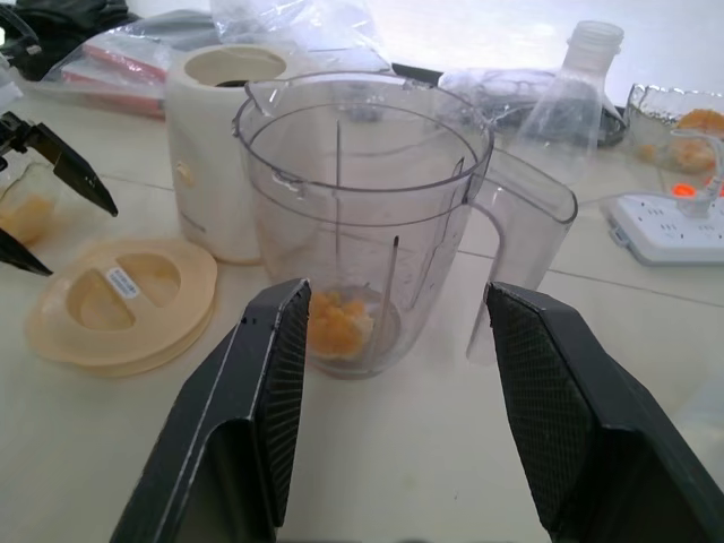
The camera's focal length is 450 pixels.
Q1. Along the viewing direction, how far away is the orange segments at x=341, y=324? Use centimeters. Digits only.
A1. 28.2

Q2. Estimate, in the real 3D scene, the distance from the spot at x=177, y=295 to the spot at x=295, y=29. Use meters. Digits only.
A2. 0.527

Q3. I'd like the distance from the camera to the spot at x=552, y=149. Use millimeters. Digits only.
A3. 542

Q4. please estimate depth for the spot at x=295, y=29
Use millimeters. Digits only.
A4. 688

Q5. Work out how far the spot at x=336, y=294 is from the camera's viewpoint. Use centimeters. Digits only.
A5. 25.9

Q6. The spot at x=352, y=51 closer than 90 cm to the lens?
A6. yes

